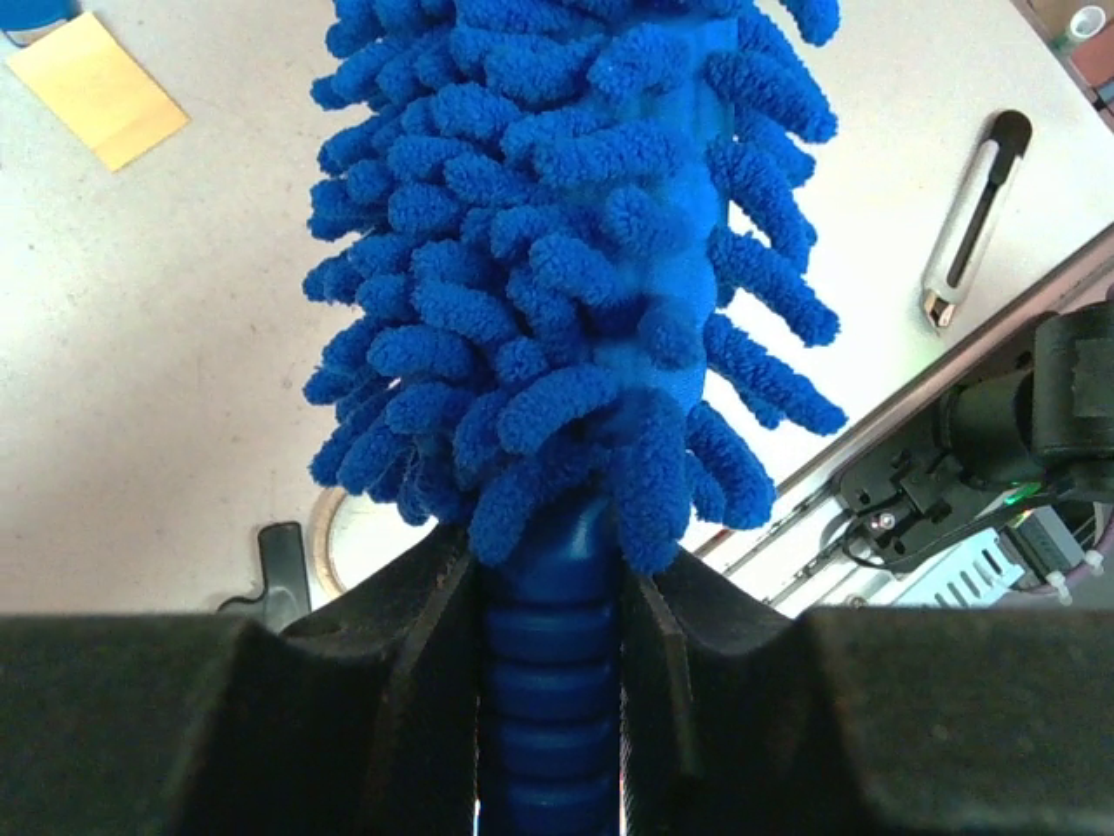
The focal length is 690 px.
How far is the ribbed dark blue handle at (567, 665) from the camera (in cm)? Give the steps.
Physical size ≈ 2.1 cm
Opposite edges: (484, 665), (617, 665)
Apparent size = 617 − 484 = 133 px
Depth = focal length × physical size / apparent size = 690 × 2.1 / 133 = 10.9 cm
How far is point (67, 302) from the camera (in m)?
0.358
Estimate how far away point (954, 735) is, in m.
0.030
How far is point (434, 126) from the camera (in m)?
0.105
